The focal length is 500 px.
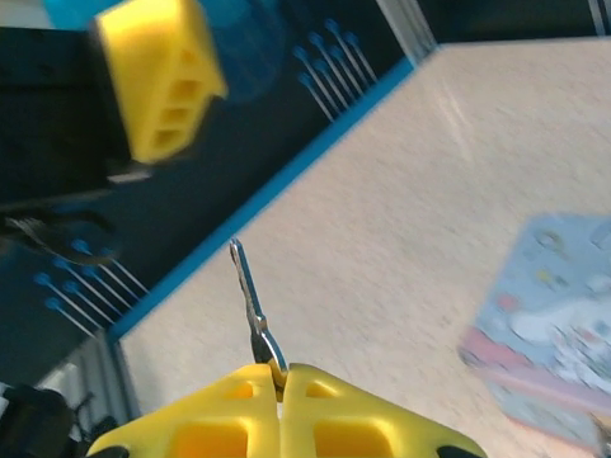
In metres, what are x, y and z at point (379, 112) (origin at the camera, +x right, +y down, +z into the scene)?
(0.117, -0.187, 0.796)

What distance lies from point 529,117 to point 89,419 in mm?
646

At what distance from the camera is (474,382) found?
1.267 feet

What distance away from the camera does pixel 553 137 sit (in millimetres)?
531

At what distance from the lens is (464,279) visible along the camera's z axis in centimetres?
46.2

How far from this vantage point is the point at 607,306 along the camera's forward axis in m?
0.292

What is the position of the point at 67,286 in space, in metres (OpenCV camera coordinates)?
(-0.364, 0.088, 0.741)

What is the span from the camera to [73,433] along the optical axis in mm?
498

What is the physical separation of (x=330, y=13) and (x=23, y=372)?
0.756 meters

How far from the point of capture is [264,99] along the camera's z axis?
806mm

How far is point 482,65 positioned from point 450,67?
0.059m

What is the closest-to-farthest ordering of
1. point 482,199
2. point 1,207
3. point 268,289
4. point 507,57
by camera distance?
point 1,207
point 482,199
point 268,289
point 507,57

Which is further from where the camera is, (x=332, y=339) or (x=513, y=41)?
(x=513, y=41)

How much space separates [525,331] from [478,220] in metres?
0.213

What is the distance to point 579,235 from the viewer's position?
13.17 inches

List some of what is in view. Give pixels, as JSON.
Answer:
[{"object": "key", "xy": [255, 307]}]

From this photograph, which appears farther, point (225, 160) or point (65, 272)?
point (225, 160)

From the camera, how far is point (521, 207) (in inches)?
19.13
